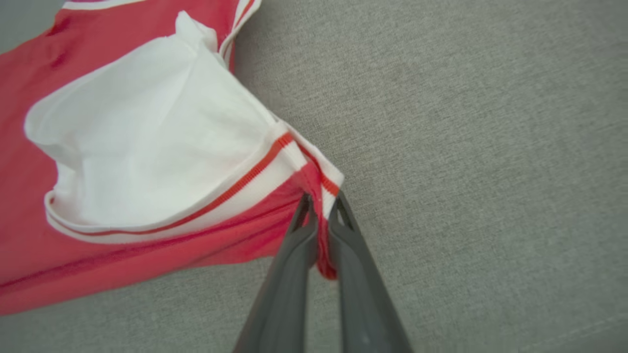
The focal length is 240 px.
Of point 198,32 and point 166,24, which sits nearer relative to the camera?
point 198,32

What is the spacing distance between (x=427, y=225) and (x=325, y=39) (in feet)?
0.410

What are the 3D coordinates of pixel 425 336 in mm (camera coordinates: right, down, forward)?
(52, 75, 111)

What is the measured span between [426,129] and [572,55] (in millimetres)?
92

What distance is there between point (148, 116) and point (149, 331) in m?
0.118

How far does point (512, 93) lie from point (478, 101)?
1.9 centimetres

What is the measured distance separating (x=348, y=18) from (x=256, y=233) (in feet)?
0.470

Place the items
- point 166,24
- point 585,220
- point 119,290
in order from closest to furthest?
point 585,220 → point 119,290 → point 166,24

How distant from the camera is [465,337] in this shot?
0.358ft

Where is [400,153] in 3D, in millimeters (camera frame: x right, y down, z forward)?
(45, -11, 127)

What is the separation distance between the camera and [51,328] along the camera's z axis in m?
0.139

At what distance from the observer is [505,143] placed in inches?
4.79

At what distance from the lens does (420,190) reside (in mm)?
122

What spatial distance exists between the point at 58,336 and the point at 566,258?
285 millimetres

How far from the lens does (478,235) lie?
11.6 centimetres

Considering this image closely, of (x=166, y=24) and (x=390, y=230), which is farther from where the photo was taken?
(x=166, y=24)

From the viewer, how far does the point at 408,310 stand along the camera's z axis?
0.113 meters

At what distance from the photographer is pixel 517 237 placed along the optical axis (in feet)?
0.375

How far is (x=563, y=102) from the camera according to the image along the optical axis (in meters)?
0.120

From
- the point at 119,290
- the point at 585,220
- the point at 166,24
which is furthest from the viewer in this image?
the point at 166,24

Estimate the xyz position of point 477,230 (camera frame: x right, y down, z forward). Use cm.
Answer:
(7.9, 2.7, 11.6)

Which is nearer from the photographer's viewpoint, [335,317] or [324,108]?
[335,317]

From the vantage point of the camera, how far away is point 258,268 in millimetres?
128
